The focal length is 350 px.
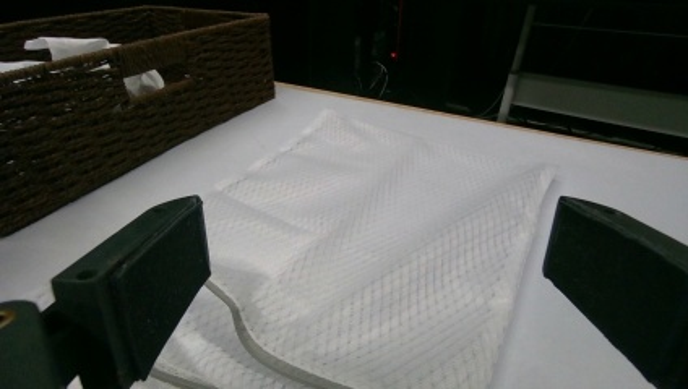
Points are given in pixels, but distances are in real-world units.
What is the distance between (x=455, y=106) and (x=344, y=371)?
1838 millimetres

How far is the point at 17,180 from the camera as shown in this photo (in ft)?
0.966

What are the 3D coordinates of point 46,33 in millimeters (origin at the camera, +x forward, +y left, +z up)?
(482, 409, 222)

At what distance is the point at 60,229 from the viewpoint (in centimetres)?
30.5

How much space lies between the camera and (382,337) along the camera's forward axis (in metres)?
0.208

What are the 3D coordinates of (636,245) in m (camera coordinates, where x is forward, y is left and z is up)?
(0.069, -0.058, -0.010)

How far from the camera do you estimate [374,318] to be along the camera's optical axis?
220 mm

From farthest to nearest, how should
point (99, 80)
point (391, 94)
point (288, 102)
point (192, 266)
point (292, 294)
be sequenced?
1. point (391, 94)
2. point (288, 102)
3. point (99, 80)
4. point (292, 294)
5. point (192, 266)

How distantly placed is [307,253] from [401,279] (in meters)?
0.072

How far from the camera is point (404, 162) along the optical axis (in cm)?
37.1

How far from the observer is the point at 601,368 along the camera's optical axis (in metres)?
0.190

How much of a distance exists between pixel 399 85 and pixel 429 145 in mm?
1616

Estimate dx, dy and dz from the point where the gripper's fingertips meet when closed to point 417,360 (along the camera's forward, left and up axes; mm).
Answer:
(84, -33, -87)

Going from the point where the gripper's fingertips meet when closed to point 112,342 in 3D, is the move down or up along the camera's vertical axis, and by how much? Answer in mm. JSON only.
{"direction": "down", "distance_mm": 18}

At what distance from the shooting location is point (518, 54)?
143.3 cm

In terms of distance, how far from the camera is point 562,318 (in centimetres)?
21.6

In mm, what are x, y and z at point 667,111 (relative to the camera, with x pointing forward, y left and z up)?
(1271, -1176, 303)

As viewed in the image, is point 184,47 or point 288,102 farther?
point 288,102

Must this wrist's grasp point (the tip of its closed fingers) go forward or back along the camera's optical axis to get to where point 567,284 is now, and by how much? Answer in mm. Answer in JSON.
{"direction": "back", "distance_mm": 26}

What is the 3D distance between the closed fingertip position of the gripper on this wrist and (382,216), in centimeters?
19.1

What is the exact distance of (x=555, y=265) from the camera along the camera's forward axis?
89 millimetres

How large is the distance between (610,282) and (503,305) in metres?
0.165

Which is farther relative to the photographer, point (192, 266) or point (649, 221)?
point (649, 221)

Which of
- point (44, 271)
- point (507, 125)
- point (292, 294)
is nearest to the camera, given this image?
point (292, 294)

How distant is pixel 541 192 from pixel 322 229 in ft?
0.658

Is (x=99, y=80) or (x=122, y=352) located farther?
(x=99, y=80)

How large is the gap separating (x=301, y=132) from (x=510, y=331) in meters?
0.324
